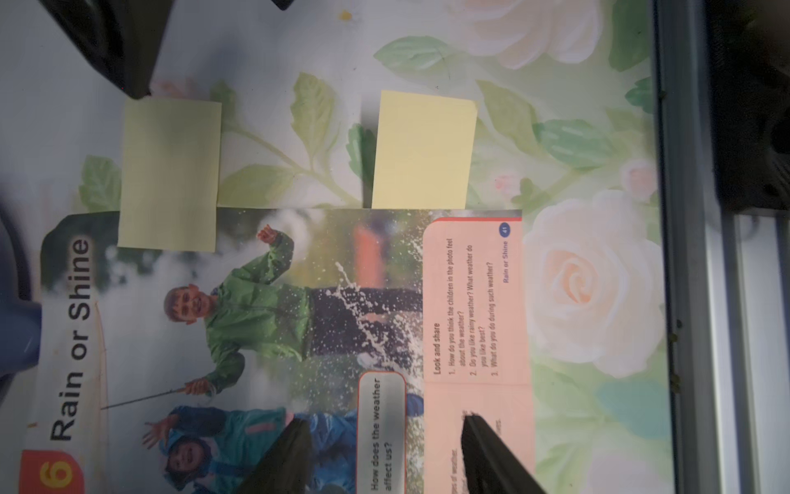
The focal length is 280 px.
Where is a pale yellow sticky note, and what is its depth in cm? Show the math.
Location: (171, 129)
Edges: (166, 249), (173, 99)
Size in pixels = √((173 - 166)² + (249 - 99)²) = 150 px
True size ≈ 8.8 cm
Distance from the camera = focal length × true size / size in pixels = 280 × 8.8 / 150 = 16.4 cm
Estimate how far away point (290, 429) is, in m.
0.084
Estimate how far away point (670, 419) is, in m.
0.147
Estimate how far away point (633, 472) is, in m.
0.143
